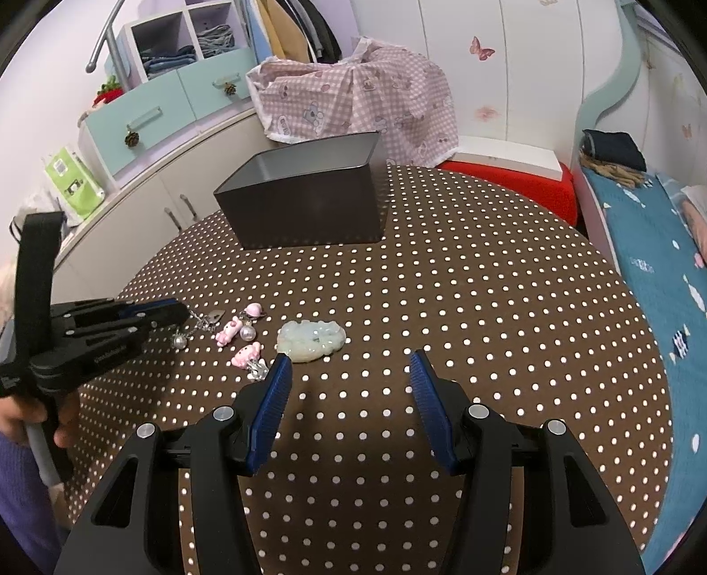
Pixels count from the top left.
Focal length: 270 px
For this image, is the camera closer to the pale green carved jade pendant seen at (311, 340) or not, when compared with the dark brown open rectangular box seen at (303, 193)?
yes

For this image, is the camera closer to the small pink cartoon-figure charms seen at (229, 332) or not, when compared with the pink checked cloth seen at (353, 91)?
yes

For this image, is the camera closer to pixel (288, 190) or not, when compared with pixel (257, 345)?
no

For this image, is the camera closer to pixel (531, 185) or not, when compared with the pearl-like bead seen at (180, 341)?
no

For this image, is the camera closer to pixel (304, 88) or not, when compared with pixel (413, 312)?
no

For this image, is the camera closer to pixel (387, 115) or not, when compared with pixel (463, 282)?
no

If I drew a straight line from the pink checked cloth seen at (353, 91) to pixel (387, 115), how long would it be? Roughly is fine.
0.16 m

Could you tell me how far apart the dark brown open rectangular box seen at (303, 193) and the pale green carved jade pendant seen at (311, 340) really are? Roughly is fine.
0.11 m

